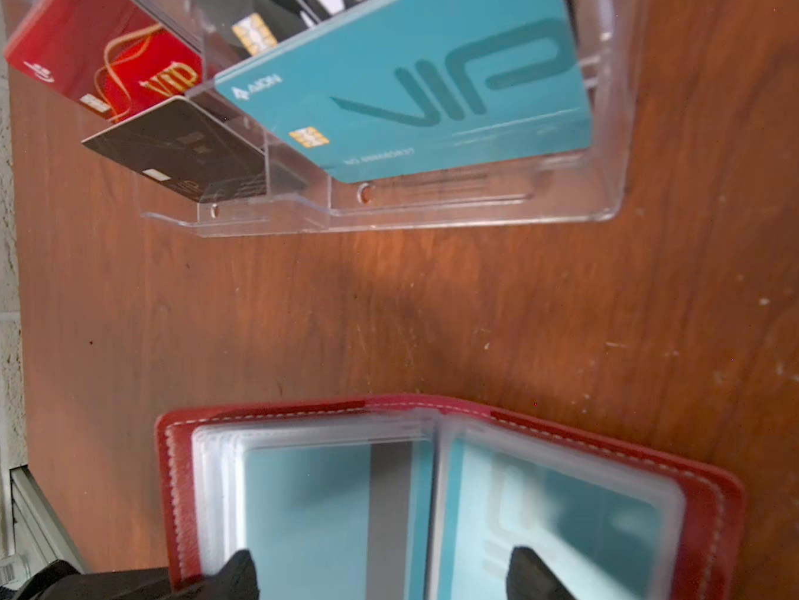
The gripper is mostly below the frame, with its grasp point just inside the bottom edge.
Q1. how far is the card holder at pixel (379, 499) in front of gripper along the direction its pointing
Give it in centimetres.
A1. 2.2

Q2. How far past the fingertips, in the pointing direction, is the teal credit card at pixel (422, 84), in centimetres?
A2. 4.2

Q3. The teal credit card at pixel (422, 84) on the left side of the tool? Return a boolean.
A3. false

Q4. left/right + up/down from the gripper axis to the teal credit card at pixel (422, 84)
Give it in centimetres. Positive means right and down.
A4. [1.1, -9.6]

